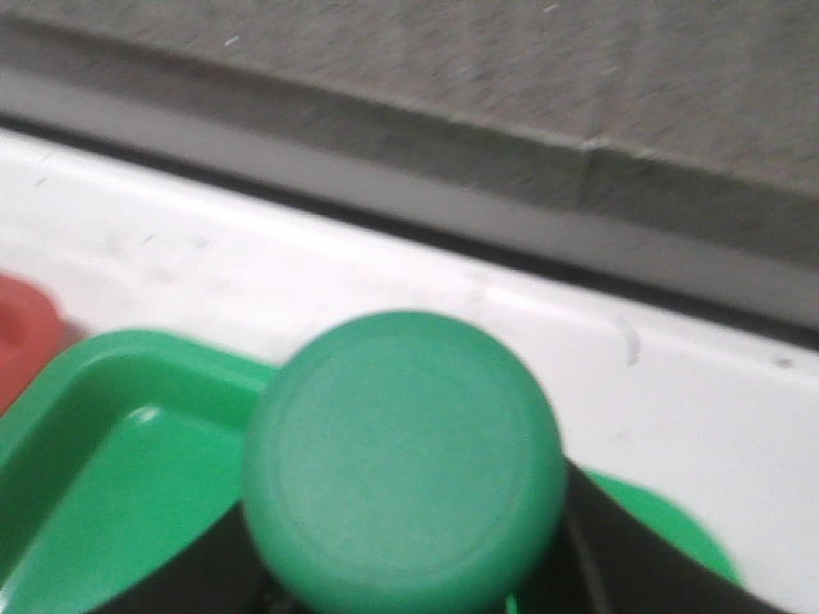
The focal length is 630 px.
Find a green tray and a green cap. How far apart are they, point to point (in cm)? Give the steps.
Green tray: at (123, 440), depth ~ 25.6 cm
Green cap: at (405, 467), depth ~ 7.1 cm
Offset in the image plane ~ 12.1 cm
Depth offset = 25.6 - 7.1 = 18.5 cm
Distance = sqrt(offset in the image plane**2 + depth offset**2) = sqrt(12.1**2 + 18.5**2) = 22.1 cm
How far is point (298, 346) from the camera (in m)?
0.294
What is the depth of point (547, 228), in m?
0.314
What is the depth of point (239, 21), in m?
0.311
